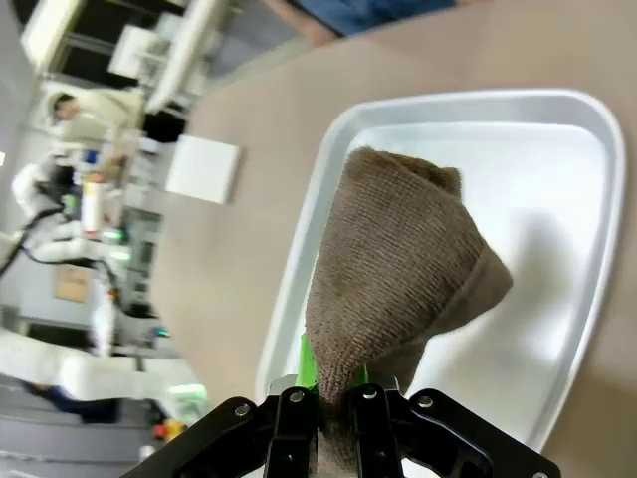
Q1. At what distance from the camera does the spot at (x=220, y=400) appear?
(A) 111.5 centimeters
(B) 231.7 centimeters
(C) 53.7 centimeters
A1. C

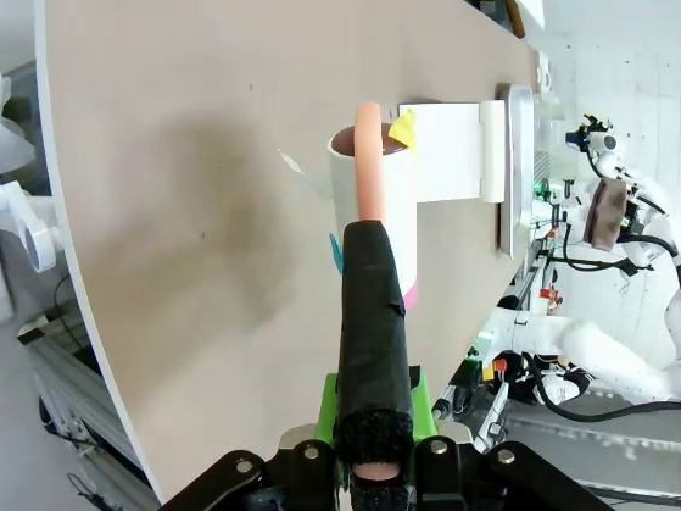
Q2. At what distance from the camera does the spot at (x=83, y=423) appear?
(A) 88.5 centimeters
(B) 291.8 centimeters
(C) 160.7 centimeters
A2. A

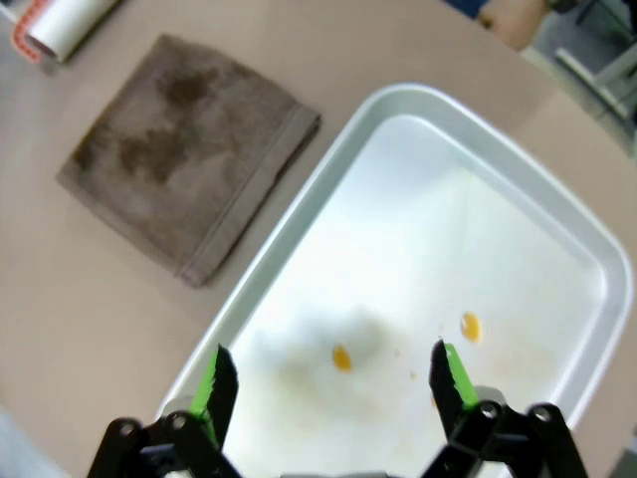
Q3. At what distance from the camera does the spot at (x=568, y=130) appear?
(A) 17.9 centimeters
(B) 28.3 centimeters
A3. B

